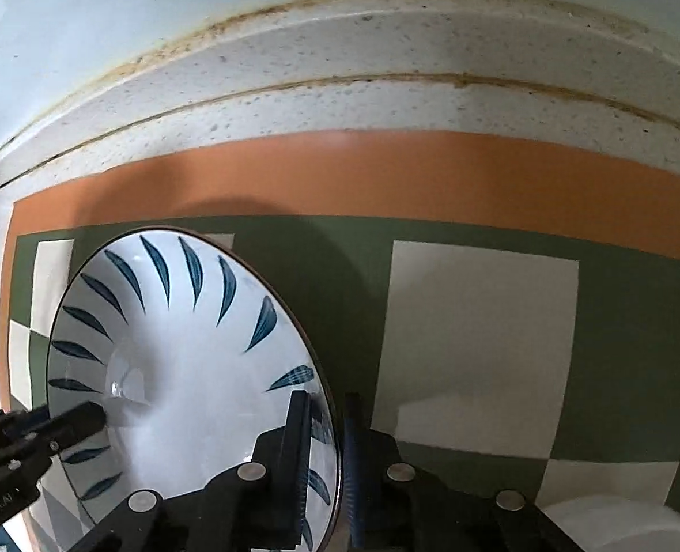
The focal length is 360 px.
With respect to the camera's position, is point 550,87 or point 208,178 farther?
point 208,178

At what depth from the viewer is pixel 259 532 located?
5.6cm

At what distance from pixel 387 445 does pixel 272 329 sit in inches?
2.43

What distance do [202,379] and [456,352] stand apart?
0.11 m

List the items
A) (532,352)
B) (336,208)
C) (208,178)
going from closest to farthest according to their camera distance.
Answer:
(532,352), (336,208), (208,178)

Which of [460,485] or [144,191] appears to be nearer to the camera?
[460,485]

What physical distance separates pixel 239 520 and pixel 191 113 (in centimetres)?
20.1

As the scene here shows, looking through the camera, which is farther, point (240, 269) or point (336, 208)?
point (336, 208)

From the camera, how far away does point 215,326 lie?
140 mm

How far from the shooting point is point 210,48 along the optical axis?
13.1 centimetres

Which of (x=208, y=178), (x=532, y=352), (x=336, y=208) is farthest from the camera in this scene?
(x=208, y=178)

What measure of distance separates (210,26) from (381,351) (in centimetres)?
16.3

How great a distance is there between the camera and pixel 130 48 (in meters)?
0.13

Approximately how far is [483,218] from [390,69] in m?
0.08

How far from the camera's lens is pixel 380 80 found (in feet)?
0.48

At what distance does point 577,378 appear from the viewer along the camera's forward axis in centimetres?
10.9

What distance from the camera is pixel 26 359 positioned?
222 millimetres

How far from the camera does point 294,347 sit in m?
0.12

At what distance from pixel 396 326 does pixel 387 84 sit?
0.11 meters

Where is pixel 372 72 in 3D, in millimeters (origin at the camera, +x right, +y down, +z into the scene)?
(15, -91, 141)

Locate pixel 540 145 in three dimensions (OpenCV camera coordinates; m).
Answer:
(0.083, -0.056, 0.124)

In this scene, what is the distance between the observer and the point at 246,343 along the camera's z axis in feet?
0.44

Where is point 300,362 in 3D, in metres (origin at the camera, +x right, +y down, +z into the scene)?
(-0.013, 0.029, 0.117)
